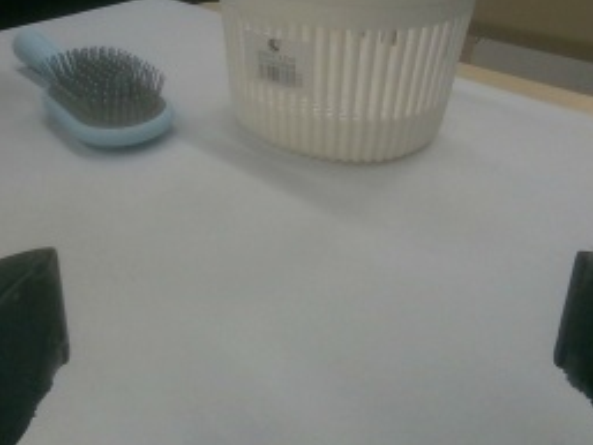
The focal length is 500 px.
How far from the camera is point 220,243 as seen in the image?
250 millimetres

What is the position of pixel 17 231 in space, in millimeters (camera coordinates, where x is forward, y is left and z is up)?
(249, 144, -5)

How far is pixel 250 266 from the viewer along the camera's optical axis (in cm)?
23.8

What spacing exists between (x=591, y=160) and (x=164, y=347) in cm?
29.0

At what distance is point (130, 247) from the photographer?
244 mm

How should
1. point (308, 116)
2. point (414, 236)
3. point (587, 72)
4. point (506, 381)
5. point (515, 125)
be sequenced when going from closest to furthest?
point (506, 381) → point (414, 236) → point (308, 116) → point (515, 125) → point (587, 72)

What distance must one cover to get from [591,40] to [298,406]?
5.459 feet

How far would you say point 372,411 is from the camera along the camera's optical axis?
18.2 centimetres

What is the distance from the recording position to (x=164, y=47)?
1.528 feet

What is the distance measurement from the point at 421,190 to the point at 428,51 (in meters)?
0.076

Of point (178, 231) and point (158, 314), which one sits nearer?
point (158, 314)

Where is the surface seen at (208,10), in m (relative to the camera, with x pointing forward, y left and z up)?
(0.563, 0.100, 0.240)

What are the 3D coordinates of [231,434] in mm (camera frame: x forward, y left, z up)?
(171, 23, -73)

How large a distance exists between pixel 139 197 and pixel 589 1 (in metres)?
1.593

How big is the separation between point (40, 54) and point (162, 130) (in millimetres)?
162

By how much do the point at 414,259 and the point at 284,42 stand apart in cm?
13.7

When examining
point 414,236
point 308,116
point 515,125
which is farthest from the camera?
point 515,125

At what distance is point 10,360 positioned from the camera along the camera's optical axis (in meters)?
0.068

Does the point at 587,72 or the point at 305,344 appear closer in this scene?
the point at 305,344

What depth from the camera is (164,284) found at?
0.741ft

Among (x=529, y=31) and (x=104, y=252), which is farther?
(x=529, y=31)

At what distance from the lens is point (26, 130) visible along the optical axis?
0.332m

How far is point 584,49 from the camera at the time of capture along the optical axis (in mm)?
1518
